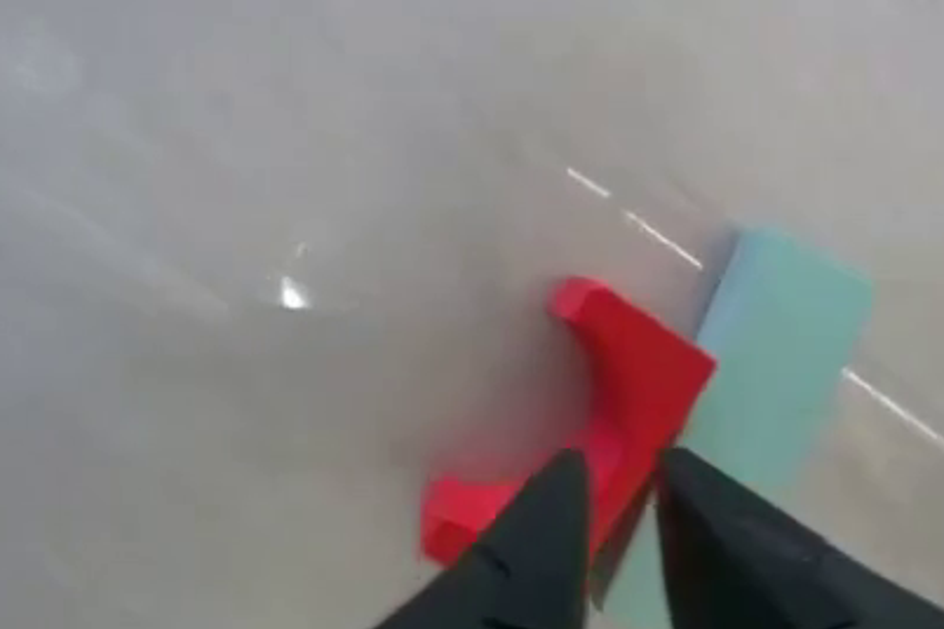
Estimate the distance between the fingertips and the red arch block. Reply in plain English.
The distance separating the red arch block from the fingertips is 4.5 centimeters.

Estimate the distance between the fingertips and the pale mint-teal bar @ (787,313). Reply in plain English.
The distance separating the pale mint-teal bar @ (787,313) from the fingertips is 8.0 centimeters.

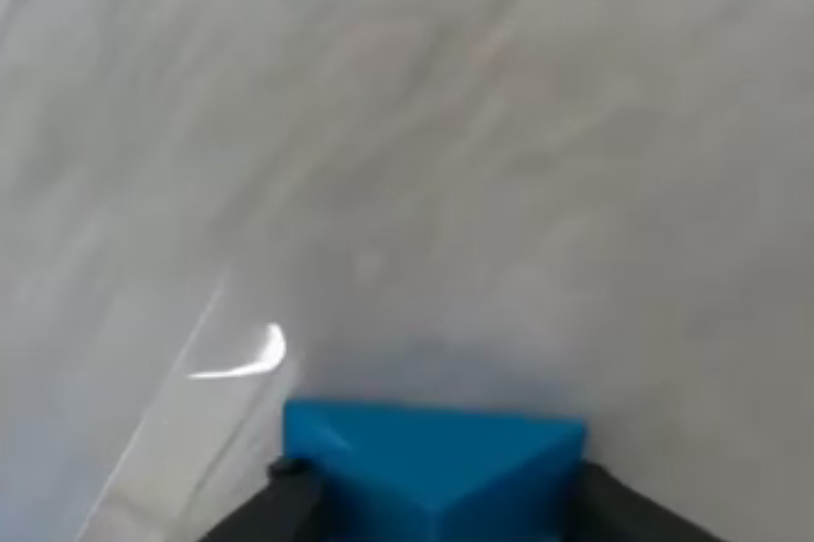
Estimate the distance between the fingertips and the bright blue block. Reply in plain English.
The distance separating the bright blue block from the fingertips is 1.5 centimeters.

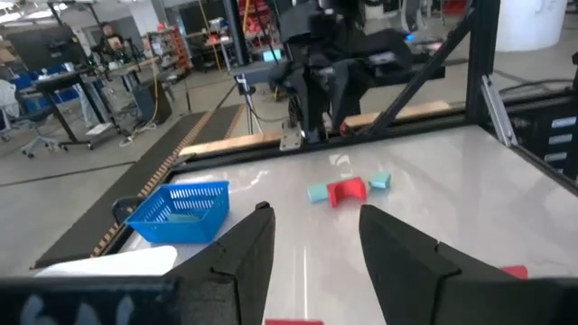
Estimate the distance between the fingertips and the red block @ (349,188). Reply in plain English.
The distance separating the red block @ (349,188) from the fingertips is 40.6 centimeters.

